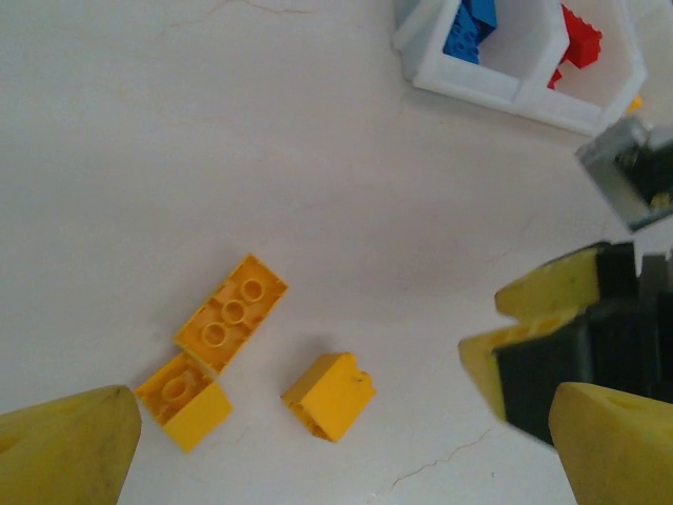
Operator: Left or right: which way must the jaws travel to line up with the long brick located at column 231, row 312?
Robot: left
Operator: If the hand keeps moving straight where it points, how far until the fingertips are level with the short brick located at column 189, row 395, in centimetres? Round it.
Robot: 9 cm
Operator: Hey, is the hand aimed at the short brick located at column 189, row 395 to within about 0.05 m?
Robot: no
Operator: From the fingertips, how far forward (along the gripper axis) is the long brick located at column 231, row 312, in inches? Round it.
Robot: 5 in
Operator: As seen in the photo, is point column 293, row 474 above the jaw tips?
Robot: no
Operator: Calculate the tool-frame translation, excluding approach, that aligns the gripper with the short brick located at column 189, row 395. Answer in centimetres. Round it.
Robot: 8 cm to the left; 8 cm down
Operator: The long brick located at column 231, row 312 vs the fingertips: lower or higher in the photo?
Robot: higher
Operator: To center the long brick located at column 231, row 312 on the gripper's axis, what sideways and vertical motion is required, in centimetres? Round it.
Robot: 6 cm to the left; 6 cm down
